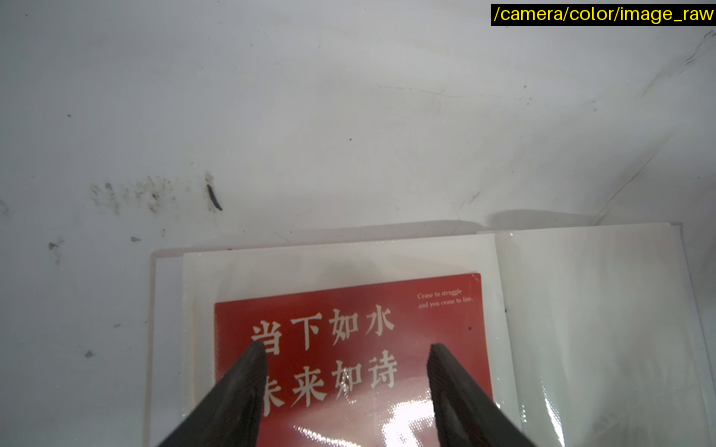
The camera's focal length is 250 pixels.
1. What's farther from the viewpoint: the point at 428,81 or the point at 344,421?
the point at 428,81
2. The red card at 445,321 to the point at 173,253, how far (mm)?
~144 millimetres
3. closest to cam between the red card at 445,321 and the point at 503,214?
the red card at 445,321
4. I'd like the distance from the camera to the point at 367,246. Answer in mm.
~139 millimetres
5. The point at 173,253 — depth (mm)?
~122 millimetres
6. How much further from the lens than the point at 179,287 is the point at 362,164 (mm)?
~33 millimetres
